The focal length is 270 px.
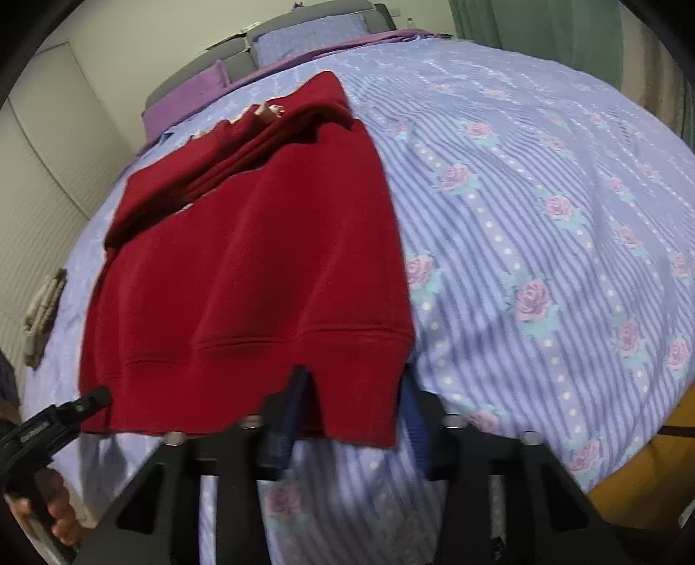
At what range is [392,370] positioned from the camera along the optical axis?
9.9 cm

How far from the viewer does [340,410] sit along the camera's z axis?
0.10 m

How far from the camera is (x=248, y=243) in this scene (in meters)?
0.14

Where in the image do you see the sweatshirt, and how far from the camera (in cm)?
[251, 269], 13.1 cm

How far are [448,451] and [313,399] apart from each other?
56 millimetres

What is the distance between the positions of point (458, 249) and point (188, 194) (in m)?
0.25

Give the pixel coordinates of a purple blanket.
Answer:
(186, 95)

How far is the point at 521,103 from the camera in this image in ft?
0.54

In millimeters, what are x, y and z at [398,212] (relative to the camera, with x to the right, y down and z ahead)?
(25, -47, 138)

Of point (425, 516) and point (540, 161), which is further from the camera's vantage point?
point (540, 161)

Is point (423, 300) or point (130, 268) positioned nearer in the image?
point (423, 300)

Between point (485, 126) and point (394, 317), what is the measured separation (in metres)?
0.17

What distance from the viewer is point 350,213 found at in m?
0.14

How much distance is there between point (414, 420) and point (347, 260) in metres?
0.07

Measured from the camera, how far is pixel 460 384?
0.09 meters

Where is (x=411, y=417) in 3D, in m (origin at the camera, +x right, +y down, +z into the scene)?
(0.020, 0.040, 0.084)

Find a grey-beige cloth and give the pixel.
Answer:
(42, 309)

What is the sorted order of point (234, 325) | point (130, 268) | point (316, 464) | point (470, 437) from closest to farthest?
1. point (470, 437)
2. point (316, 464)
3. point (234, 325)
4. point (130, 268)

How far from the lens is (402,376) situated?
10.0cm

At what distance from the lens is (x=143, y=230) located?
0.23 m
